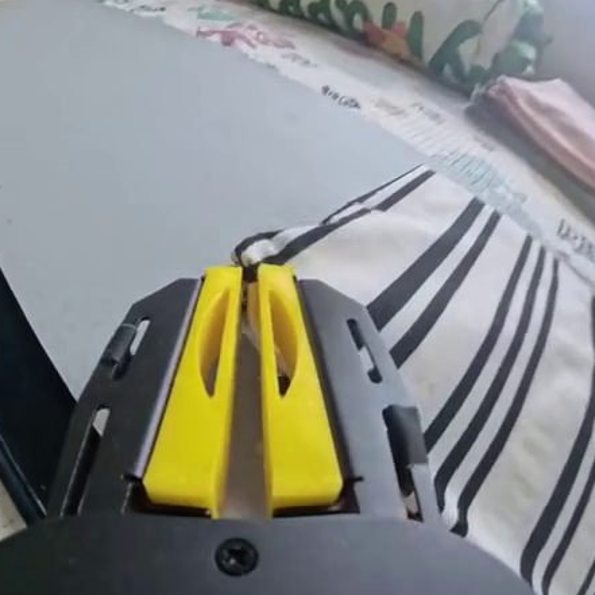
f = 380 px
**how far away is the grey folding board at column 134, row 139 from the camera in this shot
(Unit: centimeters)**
Its depth is about 33.4 centimeters.

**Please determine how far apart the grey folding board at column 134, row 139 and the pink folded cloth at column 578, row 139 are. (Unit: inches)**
Approximately 33.6 inches.

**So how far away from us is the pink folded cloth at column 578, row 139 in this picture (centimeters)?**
65.0 centimeters from the camera.

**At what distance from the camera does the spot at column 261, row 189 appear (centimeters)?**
33.5 centimeters from the camera.

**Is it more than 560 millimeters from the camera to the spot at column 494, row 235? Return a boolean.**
false

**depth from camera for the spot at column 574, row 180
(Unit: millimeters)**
It's roughly 633 millimeters from the lens.

